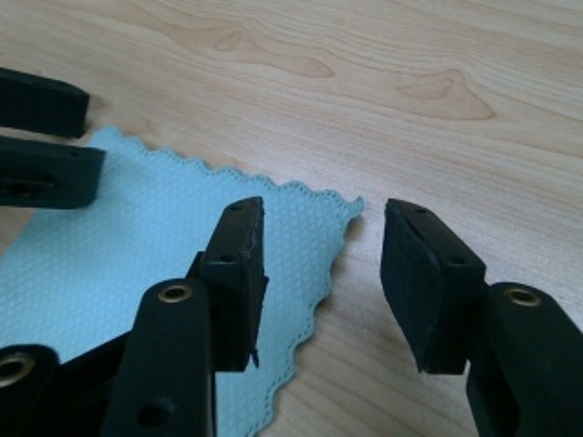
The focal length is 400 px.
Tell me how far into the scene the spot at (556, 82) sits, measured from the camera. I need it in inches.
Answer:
6 inches
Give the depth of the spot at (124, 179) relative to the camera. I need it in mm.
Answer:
167 millimeters
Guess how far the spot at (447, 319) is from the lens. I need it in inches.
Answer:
3 inches
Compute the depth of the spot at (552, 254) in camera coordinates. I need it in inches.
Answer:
5 inches
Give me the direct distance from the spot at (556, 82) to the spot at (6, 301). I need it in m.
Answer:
0.23 meters
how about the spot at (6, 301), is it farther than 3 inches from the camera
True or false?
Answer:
True
